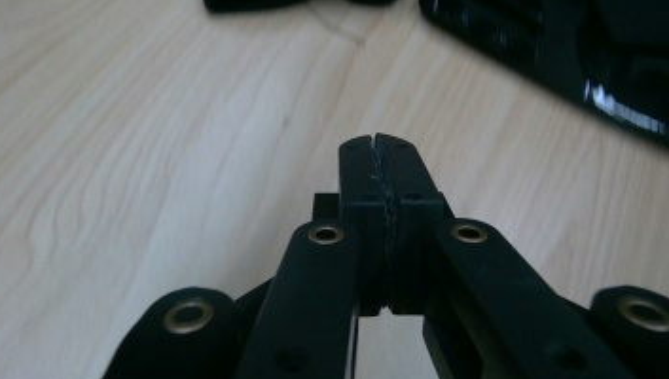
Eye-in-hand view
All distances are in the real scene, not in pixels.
Work out how far the spot at column 139, row 44 is from the spot at column 565, row 251. Answer: Approximately 18.6 cm.
What's the depth to the spot at column 281, row 247? Answer: Approximately 14.1 cm.
Let me know how far beyond the spot at column 54, row 370 the spot at column 163, row 137 sits along the viewing direction. Answer: Approximately 3.2 cm.
What is the depth value of the spot at column 565, row 251? Answer: Approximately 14.7 cm.
